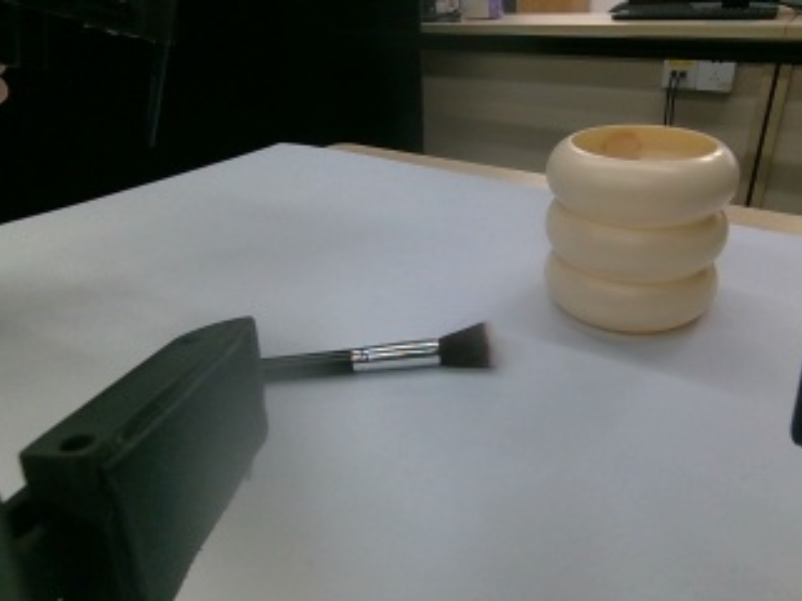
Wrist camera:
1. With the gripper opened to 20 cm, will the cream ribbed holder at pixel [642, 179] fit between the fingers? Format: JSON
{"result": true}
